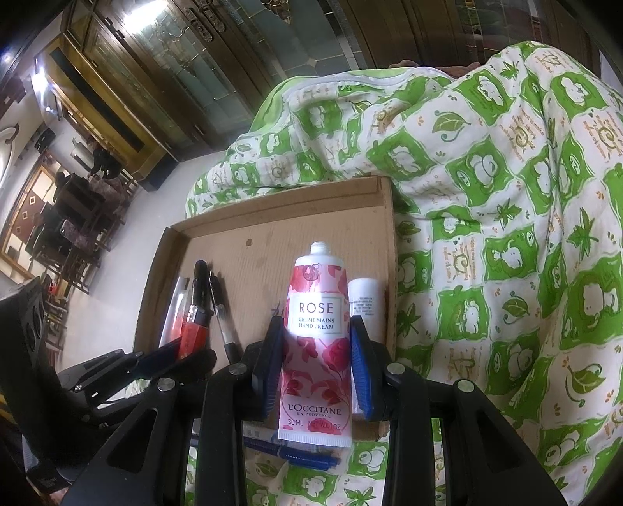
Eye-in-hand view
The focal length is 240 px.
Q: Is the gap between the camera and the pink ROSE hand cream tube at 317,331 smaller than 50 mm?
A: no
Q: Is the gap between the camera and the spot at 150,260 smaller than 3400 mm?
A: yes
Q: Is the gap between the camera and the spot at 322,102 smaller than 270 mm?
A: yes
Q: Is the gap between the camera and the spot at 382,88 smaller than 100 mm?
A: no
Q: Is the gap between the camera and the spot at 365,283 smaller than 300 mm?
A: yes
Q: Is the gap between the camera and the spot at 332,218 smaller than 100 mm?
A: no
